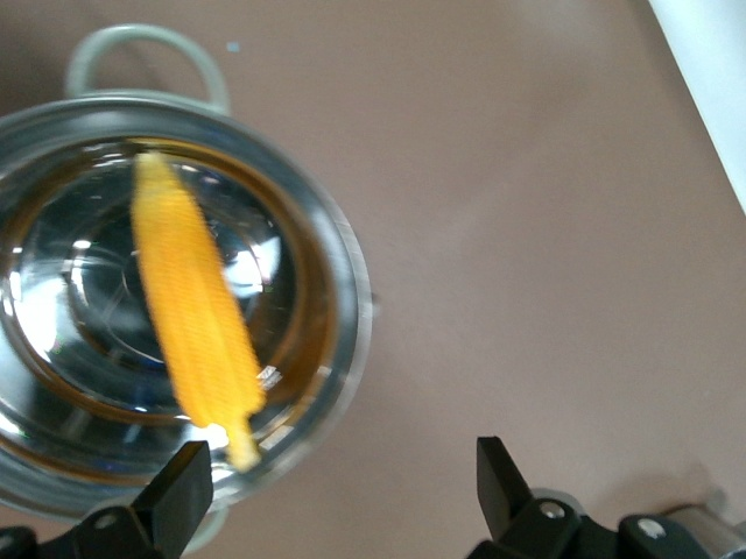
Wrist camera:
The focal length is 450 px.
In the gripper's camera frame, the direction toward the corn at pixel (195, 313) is up.
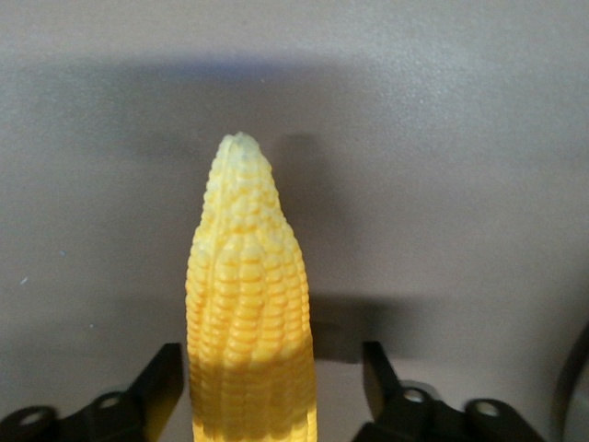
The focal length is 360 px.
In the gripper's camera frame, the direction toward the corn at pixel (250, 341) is up.
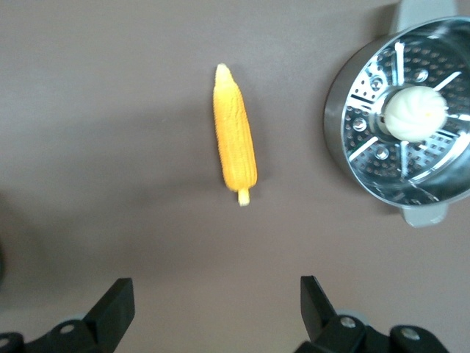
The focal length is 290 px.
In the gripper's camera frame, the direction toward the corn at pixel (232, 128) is up.
